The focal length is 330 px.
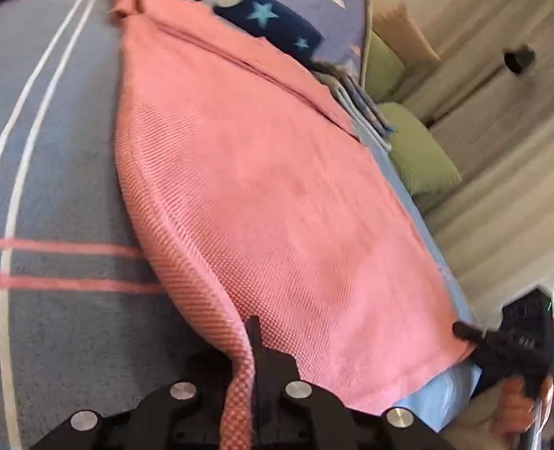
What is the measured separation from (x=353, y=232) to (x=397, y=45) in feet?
5.368

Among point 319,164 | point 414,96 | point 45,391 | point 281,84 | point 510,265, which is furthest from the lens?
point 414,96

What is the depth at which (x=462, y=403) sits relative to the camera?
25.8 cm

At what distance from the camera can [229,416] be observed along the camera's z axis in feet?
0.227

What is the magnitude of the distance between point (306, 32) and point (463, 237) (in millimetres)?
1190

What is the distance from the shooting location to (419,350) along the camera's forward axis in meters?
0.219

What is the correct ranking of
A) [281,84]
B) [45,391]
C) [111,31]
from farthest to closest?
1. [281,84]
2. [111,31]
3. [45,391]

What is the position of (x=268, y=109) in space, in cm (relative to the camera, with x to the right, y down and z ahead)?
(-0.6, -10.5, 28.5)

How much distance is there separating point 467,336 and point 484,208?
1.238m

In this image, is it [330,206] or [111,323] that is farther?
[330,206]

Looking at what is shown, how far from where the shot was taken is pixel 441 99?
1.500 m

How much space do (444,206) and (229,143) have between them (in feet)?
4.840

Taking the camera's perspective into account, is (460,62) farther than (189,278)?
Yes

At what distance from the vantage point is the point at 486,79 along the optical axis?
1.297 m

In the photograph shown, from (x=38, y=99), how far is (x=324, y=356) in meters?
0.187

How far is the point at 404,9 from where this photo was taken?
124.9cm

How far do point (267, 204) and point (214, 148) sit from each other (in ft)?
0.145

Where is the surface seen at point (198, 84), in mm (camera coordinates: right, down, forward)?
(-55, -104, 219)

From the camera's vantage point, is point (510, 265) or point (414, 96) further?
point (414, 96)

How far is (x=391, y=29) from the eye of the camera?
136.7 centimetres

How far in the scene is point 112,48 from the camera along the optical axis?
0.632ft

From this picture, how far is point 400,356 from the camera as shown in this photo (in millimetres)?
192

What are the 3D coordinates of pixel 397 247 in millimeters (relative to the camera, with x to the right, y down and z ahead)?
(121, 21, 309)
